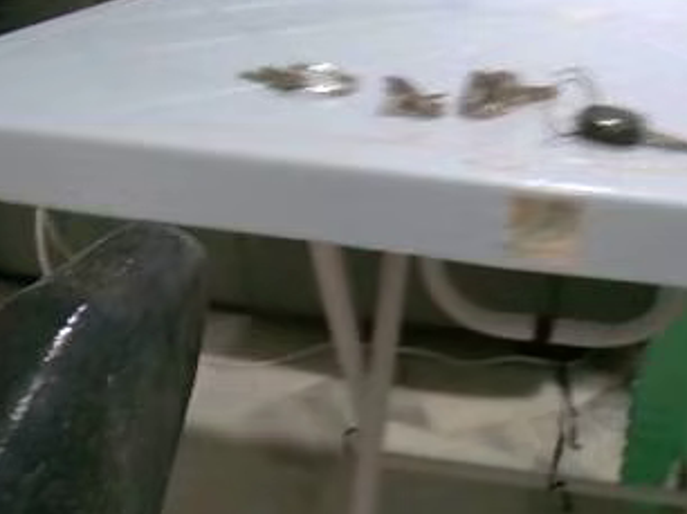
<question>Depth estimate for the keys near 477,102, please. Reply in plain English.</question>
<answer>Its depth is about 49.0 cm.</answer>
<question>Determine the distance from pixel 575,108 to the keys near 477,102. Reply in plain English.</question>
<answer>Roughly 5.4 cm in a straight line.</answer>
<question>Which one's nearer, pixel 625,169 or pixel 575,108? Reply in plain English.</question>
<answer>The closer one is pixel 625,169.</answer>
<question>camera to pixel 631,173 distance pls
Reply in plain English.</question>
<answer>Roughly 39.7 cm from the viewpoint.</answer>
